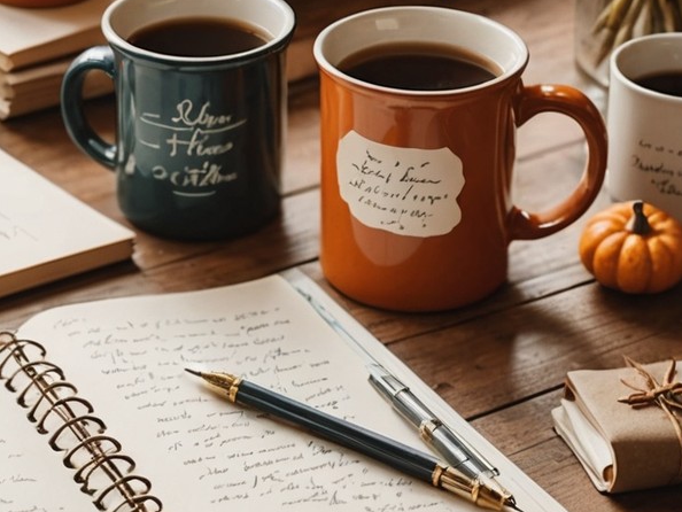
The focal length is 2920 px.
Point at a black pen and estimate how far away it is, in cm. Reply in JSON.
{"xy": [356, 440], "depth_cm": 100.5}
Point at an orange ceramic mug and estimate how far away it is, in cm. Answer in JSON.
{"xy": [432, 154], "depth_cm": 107.1}
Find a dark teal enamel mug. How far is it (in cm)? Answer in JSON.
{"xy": [191, 106], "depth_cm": 112.5}
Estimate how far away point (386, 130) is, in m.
1.07
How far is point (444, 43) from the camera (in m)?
1.12
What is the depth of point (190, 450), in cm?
100.3
